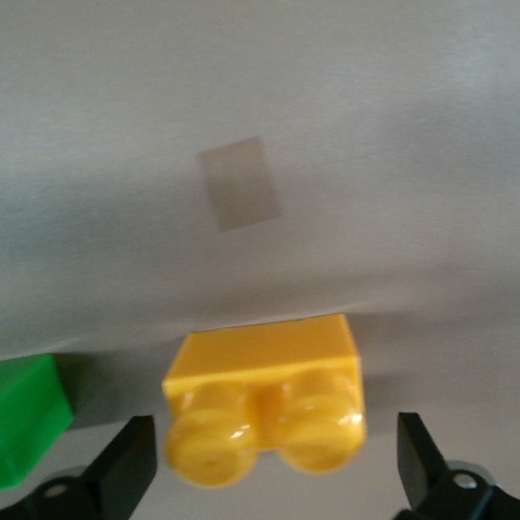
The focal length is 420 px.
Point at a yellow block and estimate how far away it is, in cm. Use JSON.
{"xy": [269, 406], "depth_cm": 13.2}
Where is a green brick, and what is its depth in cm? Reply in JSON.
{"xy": [3, 434], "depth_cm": 13.3}
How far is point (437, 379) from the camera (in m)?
0.177
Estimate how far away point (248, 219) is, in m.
0.156
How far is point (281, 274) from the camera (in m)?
0.161
